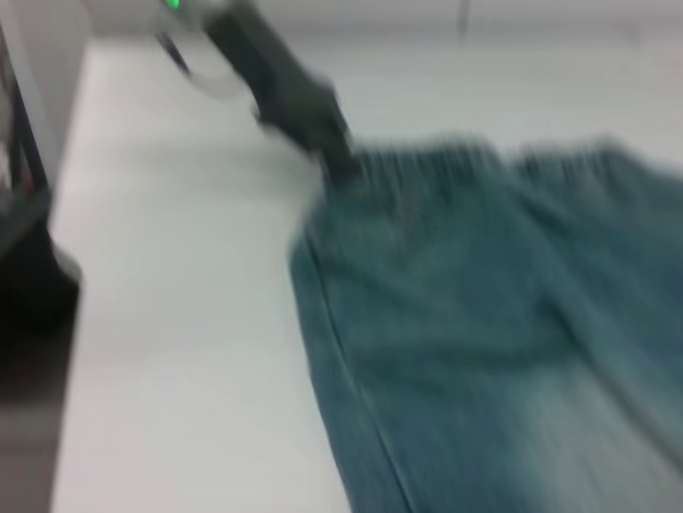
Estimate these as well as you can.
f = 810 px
Query: Now find how far the spot at pixel (508, 69) is from the shorts near (525, 348). (Unit: centimeters)
Result: 47.3
Query: Now find how far the spot at pixel (147, 269) is from the spot at pixel (414, 241). (Unit: centimeters)
Result: 17.0
Query: Now find how far the spot at pixel (53, 159) is from the spot at pixel (425, 261). (Unit: centimeters)
Result: 150.1
Query: Now find how far the spot at pixel (307, 135) is from the spot at pixel (492, 269). (Unit: centimeters)
Result: 16.0
Query: Tell me the distance between the camera and the shorts near (525, 348). (Unit: centimeters)
Result: 43.7
Query: From where this photo was taken, how far away is the spot at pixel (492, 269)? (Unit: centimeters)
Result: 50.2
Query: whether the spot at pixel (508, 69) is farther from the viewer than the spot at pixel (414, 241)
Result: yes
